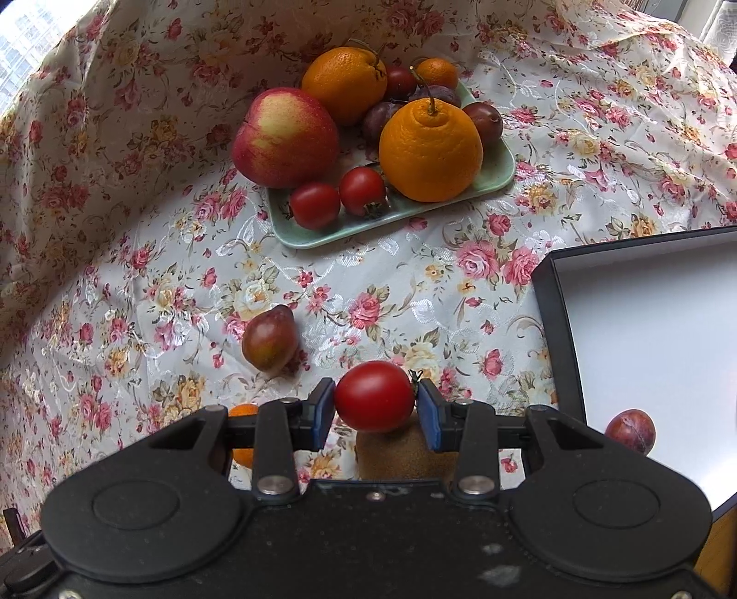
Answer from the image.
range to the spot at (135, 129) (mm) = 203
range to the apple near (284, 138) (mm) = 182
range to the red tomato near (374, 402) (mm) = 121
